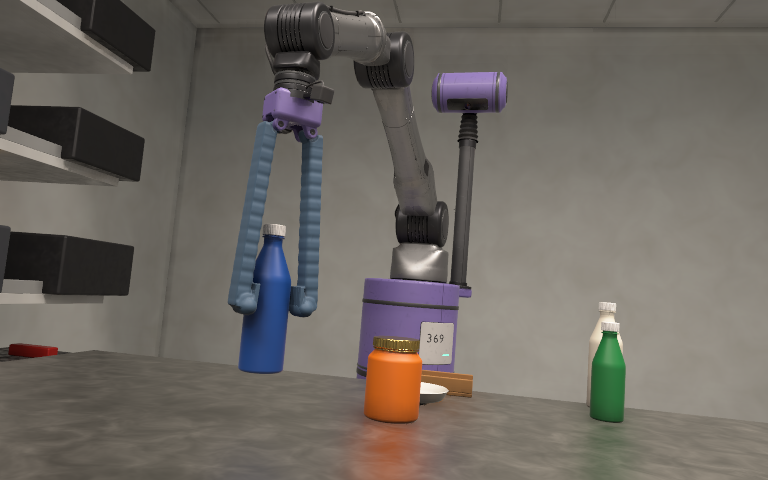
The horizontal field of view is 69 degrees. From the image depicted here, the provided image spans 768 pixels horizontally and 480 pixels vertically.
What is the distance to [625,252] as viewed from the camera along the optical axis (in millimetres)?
4881

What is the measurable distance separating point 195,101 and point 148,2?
1040 mm

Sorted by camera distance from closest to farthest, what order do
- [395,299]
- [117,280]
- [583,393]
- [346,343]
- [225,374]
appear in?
[225,374] → [395,299] → [117,280] → [583,393] → [346,343]

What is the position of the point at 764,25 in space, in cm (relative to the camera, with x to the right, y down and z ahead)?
(333.9, -188.2, 486.7)

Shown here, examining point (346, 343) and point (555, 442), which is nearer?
point (555, 442)

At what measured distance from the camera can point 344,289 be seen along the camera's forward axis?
17.232 ft

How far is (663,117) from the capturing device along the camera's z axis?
16.246 ft

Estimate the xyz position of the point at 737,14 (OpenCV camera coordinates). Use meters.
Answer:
(3.013, -1.922, 4.727)

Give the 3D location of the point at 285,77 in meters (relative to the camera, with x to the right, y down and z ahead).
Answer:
(-0.145, -0.239, 0.817)

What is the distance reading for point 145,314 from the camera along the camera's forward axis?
522.3 cm

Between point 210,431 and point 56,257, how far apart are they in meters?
1.825

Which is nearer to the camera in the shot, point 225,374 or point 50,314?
point 225,374

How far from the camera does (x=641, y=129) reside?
4.971m

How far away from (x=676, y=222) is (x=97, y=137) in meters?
4.521

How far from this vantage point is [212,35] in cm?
576.6

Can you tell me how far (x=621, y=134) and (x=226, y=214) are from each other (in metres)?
3.810

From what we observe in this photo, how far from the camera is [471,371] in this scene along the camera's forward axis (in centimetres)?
498.4

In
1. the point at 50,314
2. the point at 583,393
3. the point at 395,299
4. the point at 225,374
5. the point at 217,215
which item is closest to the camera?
the point at 225,374

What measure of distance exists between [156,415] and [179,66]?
212.54 inches

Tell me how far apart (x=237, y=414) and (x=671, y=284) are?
4.786 metres

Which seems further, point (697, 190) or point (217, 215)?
point (217, 215)

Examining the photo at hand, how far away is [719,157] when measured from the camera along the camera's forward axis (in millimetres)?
4840

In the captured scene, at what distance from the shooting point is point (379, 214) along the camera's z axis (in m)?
5.275
